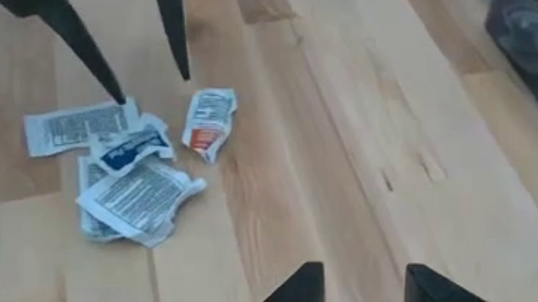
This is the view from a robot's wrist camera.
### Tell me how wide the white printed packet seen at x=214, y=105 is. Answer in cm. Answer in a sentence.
A grasp on the white printed packet seen at x=214, y=105 requires a jaw opening of about 2.8 centimeters.

